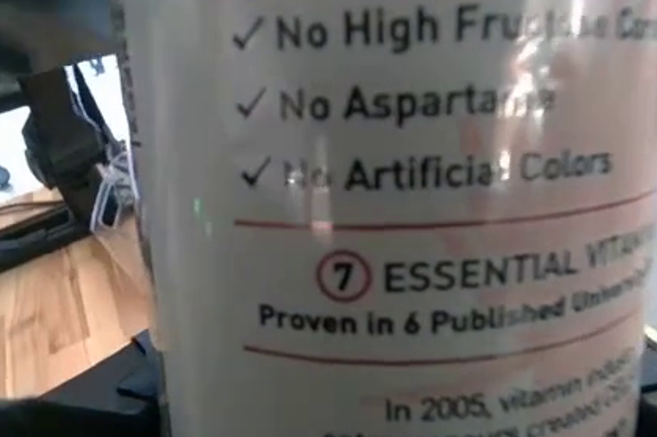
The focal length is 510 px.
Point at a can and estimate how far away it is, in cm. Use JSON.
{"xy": [397, 82], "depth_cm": 4.2}
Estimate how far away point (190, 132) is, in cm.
4.7
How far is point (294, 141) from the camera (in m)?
0.043
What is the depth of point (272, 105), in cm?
4.3
